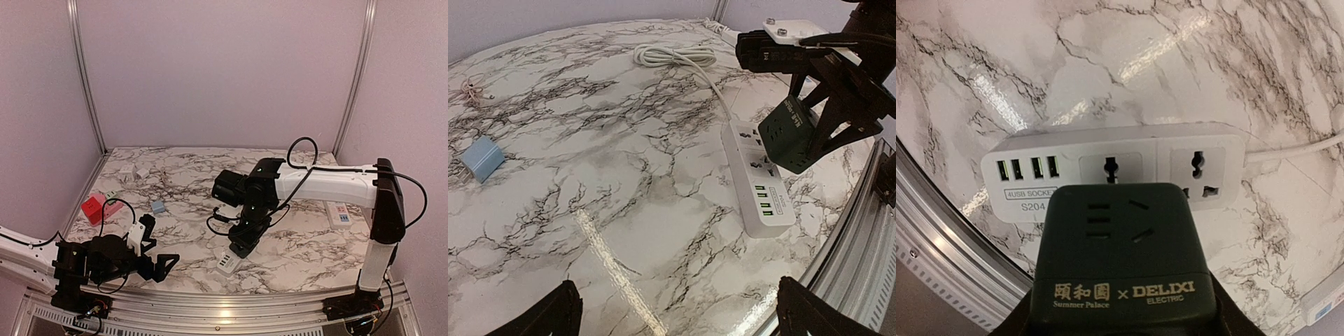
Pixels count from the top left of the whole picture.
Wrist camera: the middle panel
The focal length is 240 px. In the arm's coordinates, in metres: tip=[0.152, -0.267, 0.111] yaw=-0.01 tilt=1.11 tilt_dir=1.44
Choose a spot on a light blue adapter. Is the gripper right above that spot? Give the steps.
Light blue adapter: at (482, 160)
Where the gripper would land: (650, 313)
Error right in the image ~ -0.196 m
Error up in the image ~ 0.118 m
Image right, in the arm's axes = (cos(yaw), sin(yaw)) = (cos(-0.01), sin(-0.01)) = (1.000, -0.010)
Image up, in the arm's axes = (-sin(yaw), cos(yaw)) = (0.010, 1.000)
Move = error right * image right + error up * image up = -0.196 * (1.000, -0.010) + 0.118 * (0.010, 1.000) = (-0.195, 0.120) m
New position = tip + move = (0.152, -0.267) + (-0.195, 0.120) = (-0.043, -0.147) m
Length of the move = sqrt((-0.195)**2 + 0.120**2) = 0.229 m
Lined up (within 0.02 m)? 0.229 >= 0.02, so no
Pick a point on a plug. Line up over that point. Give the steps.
Plug: at (789, 133)
Where the gripper would land: (650, 313)
Error right in the image ~ 0.111 m
Error up in the image ~ 0.140 m
Image right, in the arm's axes = (cos(yaw), sin(yaw)) = (cos(-0.01), sin(-0.01)) = (1.000, -0.010)
Image up, in the arm's axes = (-sin(yaw), cos(yaw)) = (0.010, 1.000)
Move = error right * image right + error up * image up = 0.111 * (1.000, -0.010) + 0.140 * (0.010, 1.000) = (0.112, 0.139) m
New position = tip + move = (0.152, -0.267) + (0.112, 0.139) = (0.264, -0.128) m
Length of the move = sqrt(0.112**2 + 0.139**2) = 0.179 m
Already lined up (within 0.02 m)? 0.179 >= 0.02, so no
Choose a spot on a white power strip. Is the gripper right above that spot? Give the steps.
White power strip: at (756, 183)
Where the gripper would land: (650, 313)
Error right in the image ~ 0.105 m
Error up in the image ~ 0.128 m
Image right, in the arm's axes = (cos(yaw), sin(yaw)) = (cos(-0.01), sin(-0.01)) = (1.000, -0.010)
Image up, in the arm's axes = (-sin(yaw), cos(yaw)) = (0.010, 1.000)
Move = error right * image right + error up * image up = 0.105 * (1.000, -0.010) + 0.128 * (0.010, 1.000) = (0.106, 0.127) m
New position = tip + move = (0.152, -0.267) + (0.106, 0.127) = (0.258, -0.140) m
Length of the move = sqrt(0.106**2 + 0.127**2) = 0.165 m
Lined up (within 0.02 m)? 0.165 >= 0.02, so no
